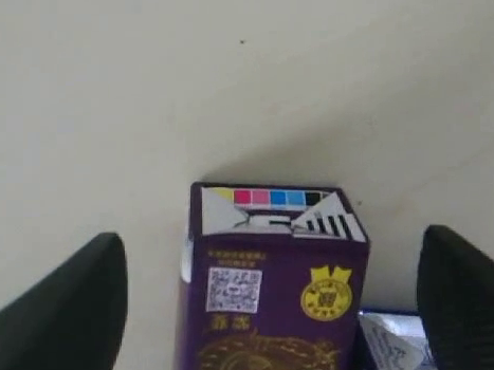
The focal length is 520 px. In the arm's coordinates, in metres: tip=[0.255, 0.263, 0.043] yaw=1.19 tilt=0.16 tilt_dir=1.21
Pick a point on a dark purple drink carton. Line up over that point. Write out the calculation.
Dark purple drink carton: at (272, 309)
Spot straight below the gripper: (261, 221)
Error right in the picture ≈ 0.003 m
Error up in the picture ≈ -0.023 m
Picture right, in the arm's axes = (cos(yaw), sin(yaw)) = (cos(1.19), sin(1.19)) = (0.372, 0.928)
Picture up, in the arm's axes = (-sin(yaw), cos(yaw)) = (-0.928, 0.372)
Move = error right · picture right + error up · picture up = 0.003 · (0.372, 0.928) + (-0.023) · (-0.928, 0.372) = (0.022, -0.006) m
New position = tip + move = (0.255, 0.263) + (0.022, -0.006) = (0.277, 0.257) m
Length of the move = √(0.022² + (-0.006)²) = 0.023 m
Lined up already (within 0.02 m)? 0.023 ≥ 0.02, so no
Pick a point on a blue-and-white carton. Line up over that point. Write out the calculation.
Blue-and-white carton: at (394, 361)
Spot straight below the gripper: (261, 221)
Error right in the picture ≈ 0.041 m
Error up in the picture ≈ -0.048 m
Picture right, in the arm's axes = (cos(yaw), sin(yaw)) = (cos(1.19), sin(1.19)) = (0.372, 0.928)
Picture up, in the arm's axes = (-sin(yaw), cos(yaw)) = (-0.928, 0.372)
Move = error right · picture right + error up · picture up = 0.041 · (0.372, 0.928) + (-0.048) · (-0.928, 0.372) = (0.060, 0.020) m
New position = tip + move = (0.255, 0.263) + (0.060, 0.020) = (0.315, 0.283) m
Length of the move = √(0.060² + 0.020²) = 0.063 m
Lined up already (within 0.02 m)? 0.063 ≥ 0.02, so no
